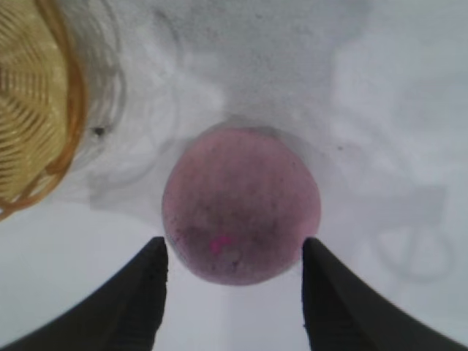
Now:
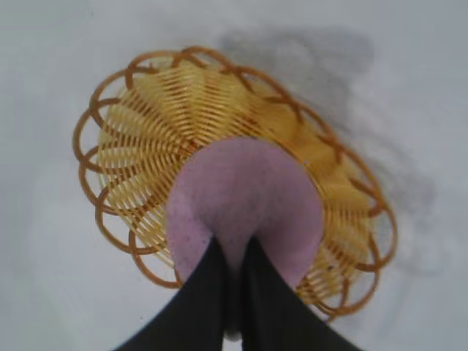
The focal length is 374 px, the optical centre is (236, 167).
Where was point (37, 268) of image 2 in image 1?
out of view
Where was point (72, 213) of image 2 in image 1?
out of view
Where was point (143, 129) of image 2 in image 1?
out of view
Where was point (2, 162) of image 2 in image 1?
out of view
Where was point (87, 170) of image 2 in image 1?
out of view
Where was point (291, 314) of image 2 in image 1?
on the gripper
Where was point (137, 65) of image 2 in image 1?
out of view
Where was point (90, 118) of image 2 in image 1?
out of view
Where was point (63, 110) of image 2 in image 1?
out of view
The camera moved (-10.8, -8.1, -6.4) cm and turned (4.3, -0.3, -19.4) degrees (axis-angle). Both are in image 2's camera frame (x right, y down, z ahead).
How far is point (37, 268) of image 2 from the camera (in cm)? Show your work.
Same point in image 1: out of view, so can't triangulate
Estimated depth ≈ 27.9 cm
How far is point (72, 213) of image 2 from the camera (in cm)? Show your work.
Same point in image 1: out of view, so can't triangulate
Estimated depth ≈ 26.5 cm
